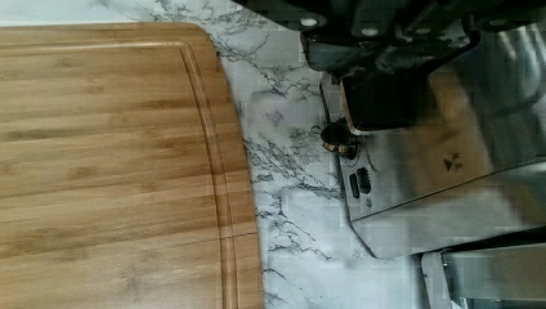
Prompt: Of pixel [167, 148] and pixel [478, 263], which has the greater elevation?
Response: Pixel [478, 263]

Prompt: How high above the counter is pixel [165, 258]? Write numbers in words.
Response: Nineteen millimetres

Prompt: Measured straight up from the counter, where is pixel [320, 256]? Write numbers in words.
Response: Zero millimetres

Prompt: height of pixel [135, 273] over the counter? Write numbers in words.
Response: Nineteen millimetres

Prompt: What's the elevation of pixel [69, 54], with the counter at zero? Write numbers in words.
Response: Nineteen millimetres

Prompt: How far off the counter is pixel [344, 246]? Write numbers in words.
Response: Zero millimetres

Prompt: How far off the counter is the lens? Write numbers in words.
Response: Two hundred eighty-eight millimetres

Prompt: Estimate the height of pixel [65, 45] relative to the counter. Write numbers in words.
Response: Nineteen millimetres

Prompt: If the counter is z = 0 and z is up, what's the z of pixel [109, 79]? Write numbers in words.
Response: Nineteen millimetres

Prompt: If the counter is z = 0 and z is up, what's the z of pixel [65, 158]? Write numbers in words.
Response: Nineteen millimetres

